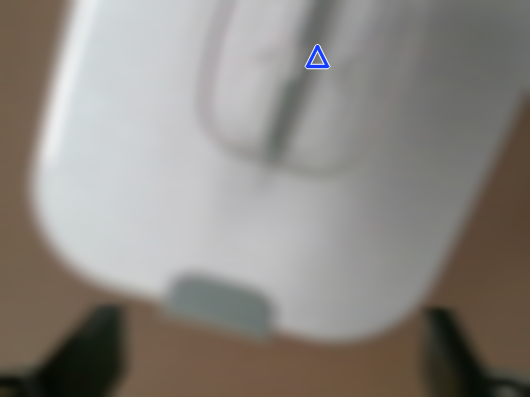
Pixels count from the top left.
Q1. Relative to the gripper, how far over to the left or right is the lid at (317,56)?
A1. Right: 0.6in.

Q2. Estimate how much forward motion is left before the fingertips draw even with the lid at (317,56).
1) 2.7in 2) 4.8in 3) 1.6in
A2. 2

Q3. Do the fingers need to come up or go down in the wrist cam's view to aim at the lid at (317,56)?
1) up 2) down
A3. 1

